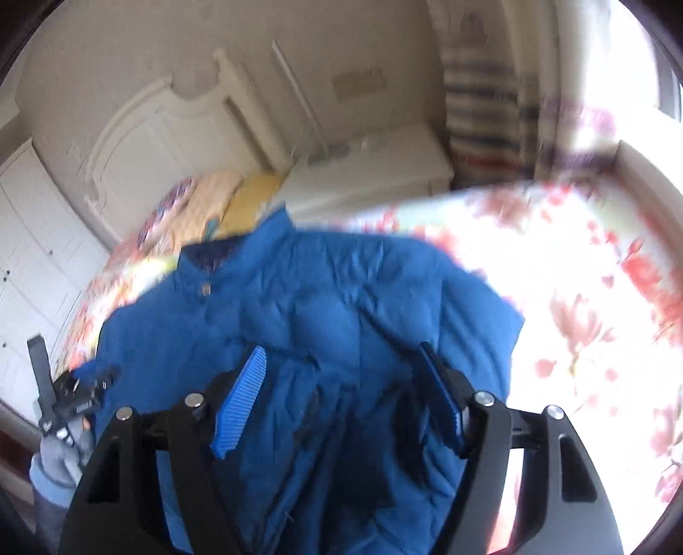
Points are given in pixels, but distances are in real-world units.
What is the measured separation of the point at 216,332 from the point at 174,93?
3.567 ft

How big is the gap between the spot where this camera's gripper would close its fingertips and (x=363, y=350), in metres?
0.02

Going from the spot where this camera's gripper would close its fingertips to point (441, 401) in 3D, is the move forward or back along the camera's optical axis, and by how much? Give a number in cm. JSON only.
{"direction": "back", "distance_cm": 5.2}

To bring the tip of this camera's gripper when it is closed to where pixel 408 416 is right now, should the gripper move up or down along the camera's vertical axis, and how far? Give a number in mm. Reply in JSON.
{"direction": "down", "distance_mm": 27}

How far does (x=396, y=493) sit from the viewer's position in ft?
0.28

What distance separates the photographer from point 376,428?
0.367 ft

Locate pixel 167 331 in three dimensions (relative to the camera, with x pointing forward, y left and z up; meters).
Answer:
(0.228, 0.179, -0.053)

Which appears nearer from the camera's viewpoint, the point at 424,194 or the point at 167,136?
the point at 424,194

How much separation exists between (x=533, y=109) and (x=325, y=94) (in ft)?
2.26

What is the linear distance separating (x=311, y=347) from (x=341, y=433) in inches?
2.19

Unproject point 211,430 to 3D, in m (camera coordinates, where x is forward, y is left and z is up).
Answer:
(0.060, 0.037, -0.043)

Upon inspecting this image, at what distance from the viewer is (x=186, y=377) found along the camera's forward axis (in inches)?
6.85

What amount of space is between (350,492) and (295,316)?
115 mm

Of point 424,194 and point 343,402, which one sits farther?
point 424,194

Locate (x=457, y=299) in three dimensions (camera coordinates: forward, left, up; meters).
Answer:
(0.143, -0.069, -0.011)

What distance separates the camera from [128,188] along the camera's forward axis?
3.434 ft

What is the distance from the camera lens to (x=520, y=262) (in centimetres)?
17.4

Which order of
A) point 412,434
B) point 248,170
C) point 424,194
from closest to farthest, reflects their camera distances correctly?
point 412,434 → point 424,194 → point 248,170

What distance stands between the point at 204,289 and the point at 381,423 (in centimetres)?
24.3

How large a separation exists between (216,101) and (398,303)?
1012mm

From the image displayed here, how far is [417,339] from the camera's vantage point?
0.422 ft

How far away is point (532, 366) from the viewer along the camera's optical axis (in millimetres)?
126

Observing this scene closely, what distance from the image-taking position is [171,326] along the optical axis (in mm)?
231

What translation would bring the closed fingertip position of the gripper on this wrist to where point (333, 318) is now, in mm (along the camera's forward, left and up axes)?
(31, 5, 13)

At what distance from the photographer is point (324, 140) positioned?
83.9 centimetres

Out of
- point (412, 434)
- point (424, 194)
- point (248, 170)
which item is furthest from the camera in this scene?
point (248, 170)

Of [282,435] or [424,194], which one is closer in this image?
[282,435]
